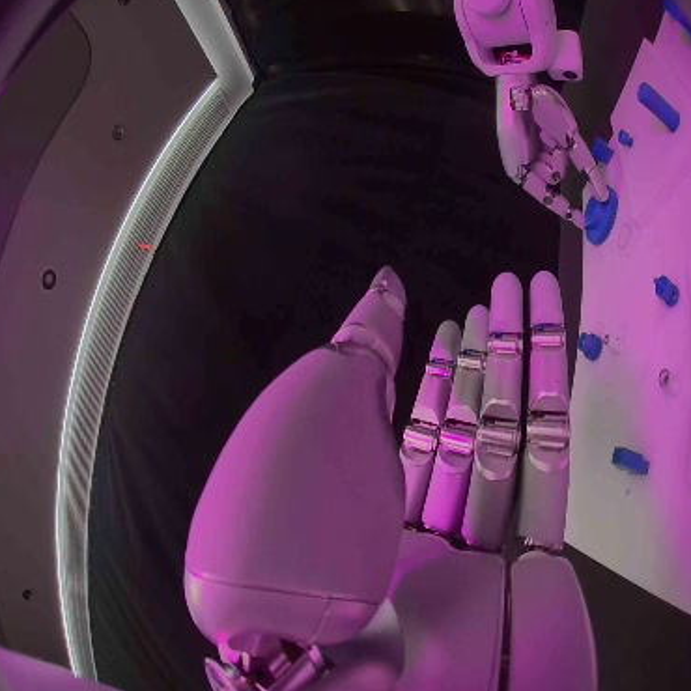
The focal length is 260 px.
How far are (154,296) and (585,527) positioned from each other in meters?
1.30

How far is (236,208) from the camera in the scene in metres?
0.87

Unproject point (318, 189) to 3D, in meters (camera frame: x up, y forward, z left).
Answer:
(0.393, 0.755, 0.090)

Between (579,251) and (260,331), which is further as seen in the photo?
(260,331)

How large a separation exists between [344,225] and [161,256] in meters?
0.88

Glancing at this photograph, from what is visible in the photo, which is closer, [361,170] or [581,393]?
[581,393]

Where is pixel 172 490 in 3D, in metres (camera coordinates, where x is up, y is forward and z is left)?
(-0.326, 0.612, 0.523)

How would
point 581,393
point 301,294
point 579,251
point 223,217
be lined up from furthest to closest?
1. point 223,217
2. point 301,294
3. point 579,251
4. point 581,393

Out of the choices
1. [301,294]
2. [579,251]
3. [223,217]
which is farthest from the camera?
[223,217]

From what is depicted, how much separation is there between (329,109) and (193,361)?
91.4 cm

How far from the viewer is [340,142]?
79.5cm

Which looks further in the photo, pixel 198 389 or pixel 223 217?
pixel 223 217

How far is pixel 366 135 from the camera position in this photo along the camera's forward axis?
769mm

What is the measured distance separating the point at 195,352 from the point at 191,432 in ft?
0.65

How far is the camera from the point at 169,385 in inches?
28.59

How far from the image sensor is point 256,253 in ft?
2.48

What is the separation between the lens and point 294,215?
2.468 feet

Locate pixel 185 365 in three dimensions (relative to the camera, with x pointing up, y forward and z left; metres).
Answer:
(-0.038, 0.724, 0.506)

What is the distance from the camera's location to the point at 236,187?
92.2cm

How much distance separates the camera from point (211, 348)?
706 millimetres

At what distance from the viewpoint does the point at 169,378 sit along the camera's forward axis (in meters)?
0.74

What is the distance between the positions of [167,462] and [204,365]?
27.2cm

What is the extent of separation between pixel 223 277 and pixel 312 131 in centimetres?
55.8
